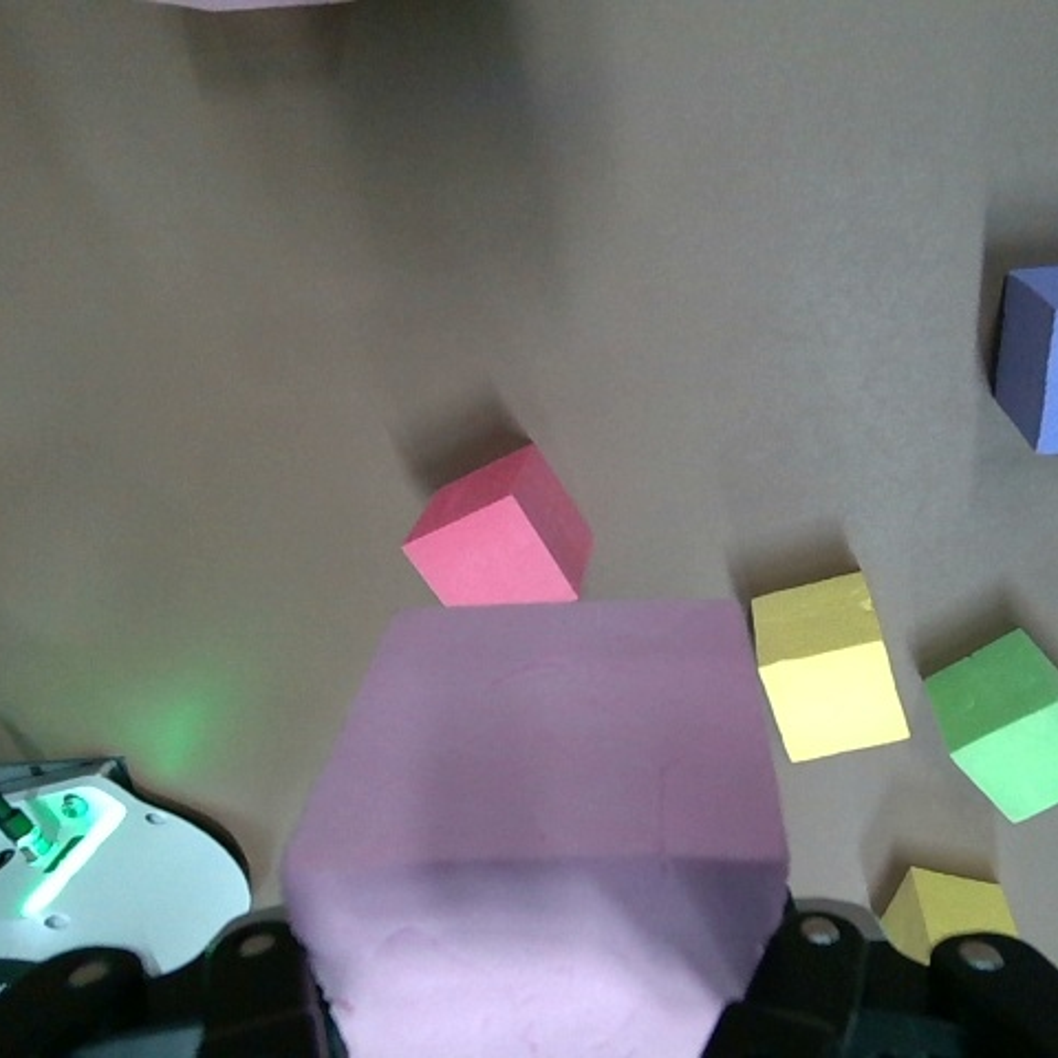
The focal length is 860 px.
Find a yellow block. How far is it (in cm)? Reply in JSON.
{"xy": [829, 668], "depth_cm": 39.2}
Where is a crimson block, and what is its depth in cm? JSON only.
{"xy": [499, 532], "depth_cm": 37.1}
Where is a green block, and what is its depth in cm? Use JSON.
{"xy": [1023, 724], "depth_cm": 39.7}
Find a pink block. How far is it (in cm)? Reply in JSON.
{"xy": [538, 796], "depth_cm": 11.9}
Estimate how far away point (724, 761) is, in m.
0.125
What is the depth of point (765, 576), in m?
0.439
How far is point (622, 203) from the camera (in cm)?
35.7
